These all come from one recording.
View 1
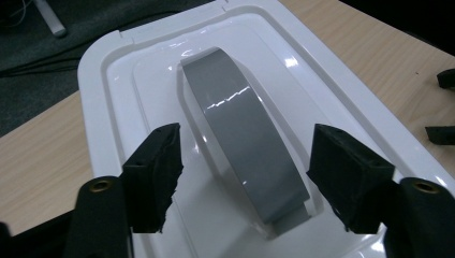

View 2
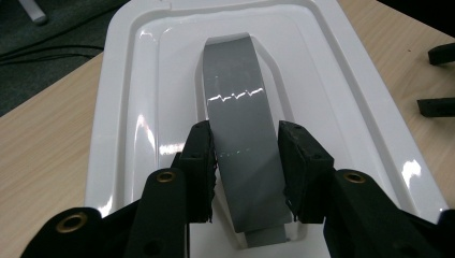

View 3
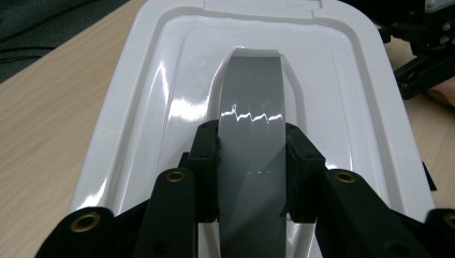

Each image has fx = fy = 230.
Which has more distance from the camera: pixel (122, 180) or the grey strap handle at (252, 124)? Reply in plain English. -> Comparing how far the grey strap handle at (252, 124) and pixel (122, 180) are from the camera, the farther is pixel (122, 180).
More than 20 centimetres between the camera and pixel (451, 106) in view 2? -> Yep.
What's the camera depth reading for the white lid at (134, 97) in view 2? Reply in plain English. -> The distance from the camera to the white lid at (134, 97) in view 2 comes out to 25 centimetres.
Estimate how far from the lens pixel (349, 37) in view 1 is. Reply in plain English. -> The range from the camera to pixel (349, 37) in view 1 is 36 centimetres.
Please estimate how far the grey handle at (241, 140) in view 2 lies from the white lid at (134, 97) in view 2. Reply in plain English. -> Between the grey handle at (241, 140) in view 2 and the white lid at (134, 97) in view 2, the distance is 18 centimetres.
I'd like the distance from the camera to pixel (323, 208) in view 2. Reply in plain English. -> The depth at pixel (323, 208) in view 2 is 8 centimetres.
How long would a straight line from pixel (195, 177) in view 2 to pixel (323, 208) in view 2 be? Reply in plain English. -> The distance from pixel (195, 177) in view 2 to pixel (323, 208) in view 2 is 5 centimetres.
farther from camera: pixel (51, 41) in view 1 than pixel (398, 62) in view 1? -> Yep.
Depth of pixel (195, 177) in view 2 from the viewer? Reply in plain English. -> Seen from the camera, pixel (195, 177) in view 2 lies at a depth of 8 centimetres.
